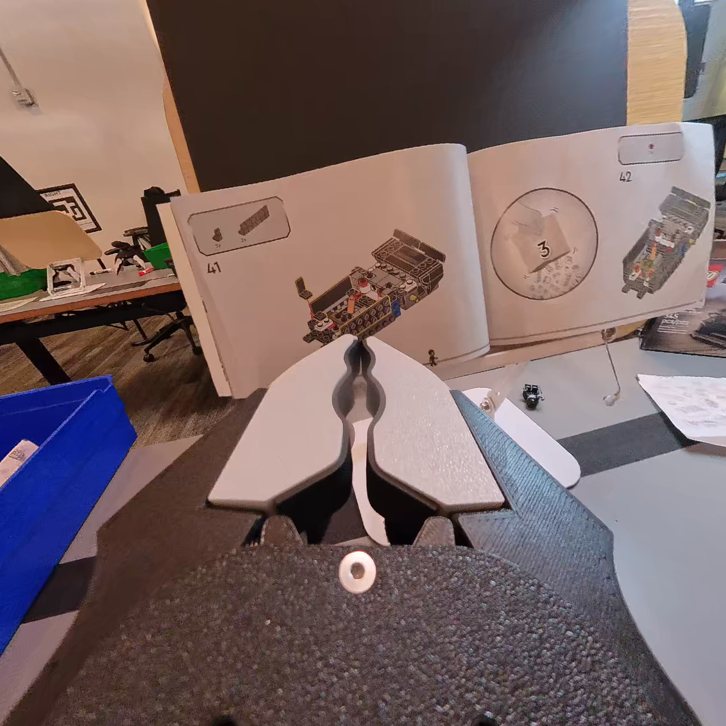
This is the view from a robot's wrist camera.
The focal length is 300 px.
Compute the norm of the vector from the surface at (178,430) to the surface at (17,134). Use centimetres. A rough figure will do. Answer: 402 cm
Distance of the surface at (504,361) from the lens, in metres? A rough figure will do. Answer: 0.22 m
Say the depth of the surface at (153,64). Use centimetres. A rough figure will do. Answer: 302 cm
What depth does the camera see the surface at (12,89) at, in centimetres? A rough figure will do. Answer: 295 cm
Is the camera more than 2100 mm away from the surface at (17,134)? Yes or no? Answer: yes
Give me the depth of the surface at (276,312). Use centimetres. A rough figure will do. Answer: 19 cm
